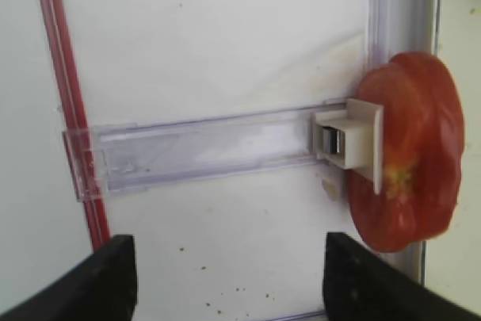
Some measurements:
Question: wrist view, fingers at the small white block, up or down?
Answer: up

Question: how do i move the hand so it points straight at the tomato slices, left/right and up/down
Answer: 7.8 cm to the right, 1.5 cm up

Question: Give the lateral move that would center the gripper on the small white block.
Answer: 5.8 cm to the right

Question: Where is the red strip left-right relative to the gripper fingers, and how far?
Answer: 8.5 cm to the left

